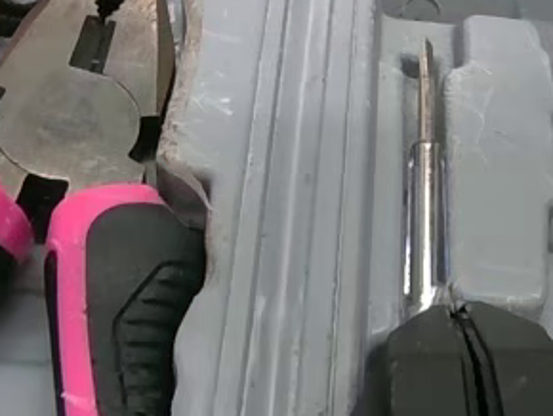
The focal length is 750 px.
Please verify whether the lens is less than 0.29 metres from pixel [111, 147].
yes
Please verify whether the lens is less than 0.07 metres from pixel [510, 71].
no
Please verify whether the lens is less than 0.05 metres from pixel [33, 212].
no
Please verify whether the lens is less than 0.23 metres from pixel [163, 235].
yes
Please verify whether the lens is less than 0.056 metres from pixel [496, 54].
no
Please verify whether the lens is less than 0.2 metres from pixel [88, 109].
yes
